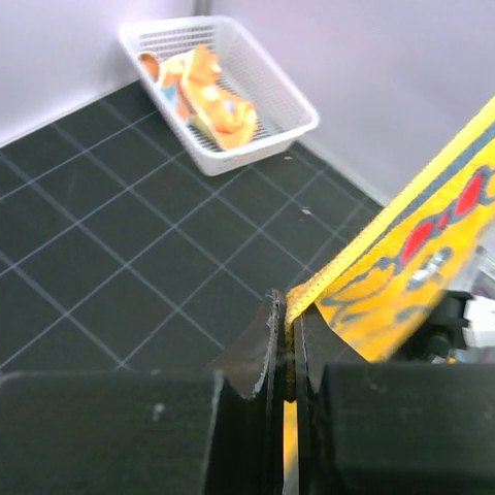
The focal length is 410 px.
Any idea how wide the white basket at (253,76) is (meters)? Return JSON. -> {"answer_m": 0.333}
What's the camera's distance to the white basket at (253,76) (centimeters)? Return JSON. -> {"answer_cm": 87.5}
